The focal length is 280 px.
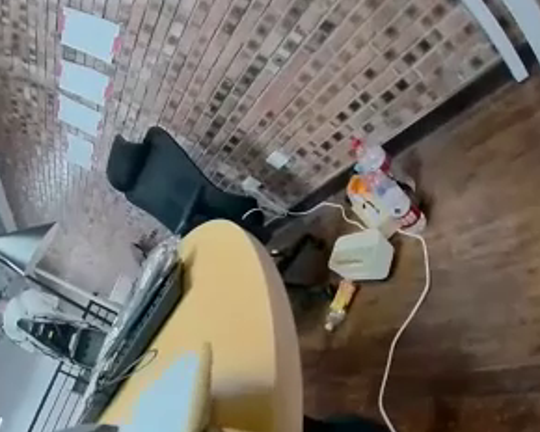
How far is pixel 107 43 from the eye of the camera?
1.18 metres

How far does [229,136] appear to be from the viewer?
5.112 feet

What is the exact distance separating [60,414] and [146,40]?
15.845ft

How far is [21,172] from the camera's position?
1968 millimetres

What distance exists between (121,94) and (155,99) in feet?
0.65

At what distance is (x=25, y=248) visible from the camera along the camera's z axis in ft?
1.42

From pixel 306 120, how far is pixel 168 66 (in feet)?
2.27

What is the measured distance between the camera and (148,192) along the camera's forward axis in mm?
1376

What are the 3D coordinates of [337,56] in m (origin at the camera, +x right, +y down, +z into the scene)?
(0.304, -0.645, 1.187)

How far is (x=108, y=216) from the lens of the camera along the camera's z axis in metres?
2.34

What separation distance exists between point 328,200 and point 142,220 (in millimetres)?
1522

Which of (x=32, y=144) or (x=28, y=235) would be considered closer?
(x=28, y=235)

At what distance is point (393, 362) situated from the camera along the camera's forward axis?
2.858ft

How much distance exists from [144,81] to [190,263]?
4.214 ft

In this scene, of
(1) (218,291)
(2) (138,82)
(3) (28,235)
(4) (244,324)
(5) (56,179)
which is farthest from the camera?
(5) (56,179)

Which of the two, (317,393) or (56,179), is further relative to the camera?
(56,179)

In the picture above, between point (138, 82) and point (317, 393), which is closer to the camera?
point (317, 393)

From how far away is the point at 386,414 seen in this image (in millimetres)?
759

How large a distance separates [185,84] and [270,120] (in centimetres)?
44.8

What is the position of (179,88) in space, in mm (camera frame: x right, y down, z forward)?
(-407, -658, 1366)

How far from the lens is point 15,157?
1.82m

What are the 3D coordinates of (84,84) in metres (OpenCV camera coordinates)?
(-0.958, -0.813, 1.346)

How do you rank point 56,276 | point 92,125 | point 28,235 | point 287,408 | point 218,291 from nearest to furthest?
point 287,408, point 218,291, point 28,235, point 92,125, point 56,276
